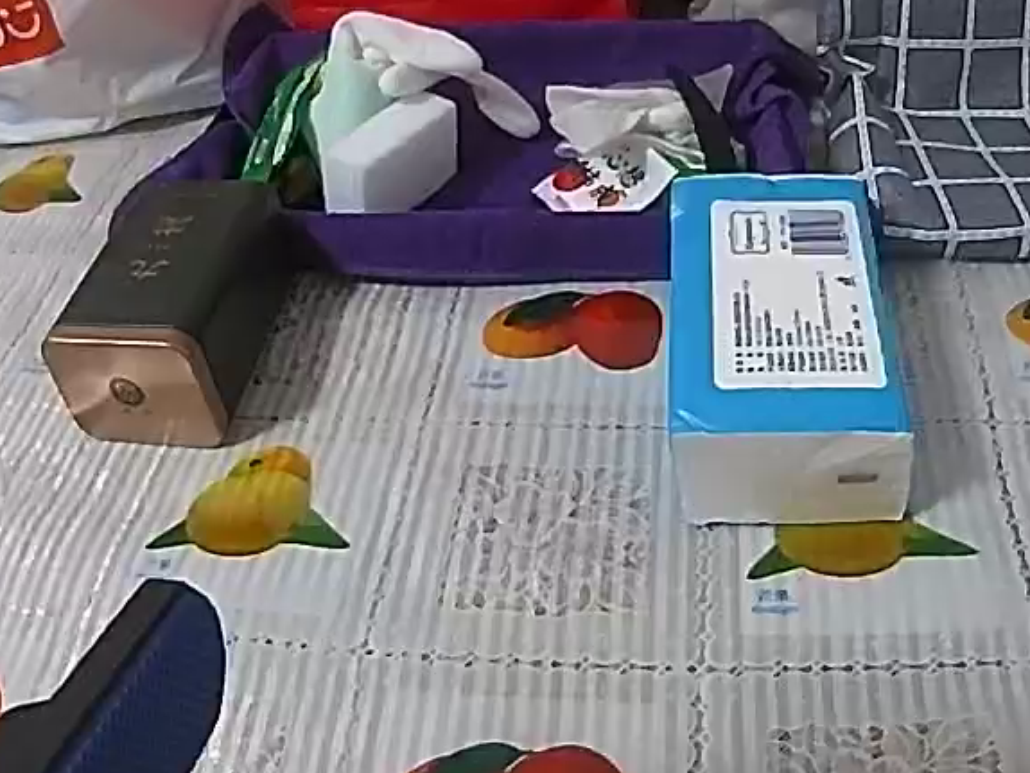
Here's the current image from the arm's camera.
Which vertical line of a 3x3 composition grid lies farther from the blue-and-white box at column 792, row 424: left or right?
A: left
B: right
A
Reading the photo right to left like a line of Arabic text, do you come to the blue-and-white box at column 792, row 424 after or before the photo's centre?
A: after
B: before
B
